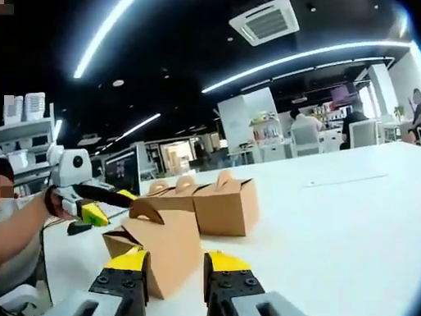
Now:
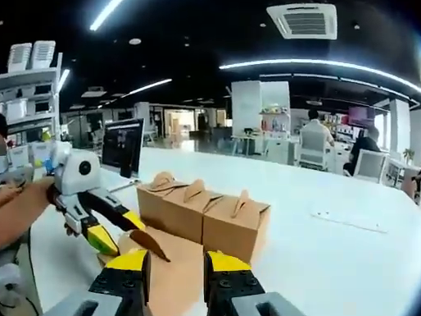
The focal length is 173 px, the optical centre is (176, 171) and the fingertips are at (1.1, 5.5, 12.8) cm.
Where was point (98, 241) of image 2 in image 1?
[91, 216]
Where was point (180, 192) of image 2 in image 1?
[173, 190]
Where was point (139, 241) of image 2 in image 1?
[136, 212]
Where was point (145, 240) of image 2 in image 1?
[141, 208]
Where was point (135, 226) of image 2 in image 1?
[130, 198]
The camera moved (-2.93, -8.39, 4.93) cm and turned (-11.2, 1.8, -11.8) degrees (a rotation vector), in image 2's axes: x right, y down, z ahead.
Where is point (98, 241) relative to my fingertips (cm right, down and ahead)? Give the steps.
Match in image 1: (91, 216)
Lens distortion: too large to triangulate
Estimated depth ≈ 18.6 cm
Right of the camera ≈ -9.7 cm
Down from the camera ≈ 8.6 cm
Offset = (right, down, depth) − fingertips = (-9.7, 8.6, 18.6) − (1.1, 5.5, 12.8) = (-10.8, 3.1, 5.8) cm
Would the fingertips close on that exact spot? no
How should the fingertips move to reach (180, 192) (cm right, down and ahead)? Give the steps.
Match in image 1: (173, 190)
Lens distortion: small
Corrected for the turn = (173, 190) rotated by (11.2, -1.8, 11.8) degrees = (167, 155)
Disparity in y = 155 − 192 = -37 px
Pixels from centre = 155 − 171 = -16 px
Depth = (focal length × move down − pixels from centre × move ahead) ÷ disparity = (173 × (-8.39) − (-16) × 4.93) ÷ (-37) = (-1451.47 − (-78.88)) ÷ (-37) = -1372.59 ÷ (-37) = 37.1 cm
Right of the camera = (x − centre x) × depth ÷ focal length = (180 − 176) × 37.1 ÷ 173 = 0.9 cm
Down from the camera = (y − centre y) × depth ÷ focal length = (192 − 171) × 37.1 ÷ 173 = 4.5 cm
Offset = (right, down, depth) − fingertips = (0.9, 4.5, 37.1) − (1.1, 5.5, 12.8) = (-0.2, -1.0, 24.3) cm
Would the fingertips close on that exact spot? no
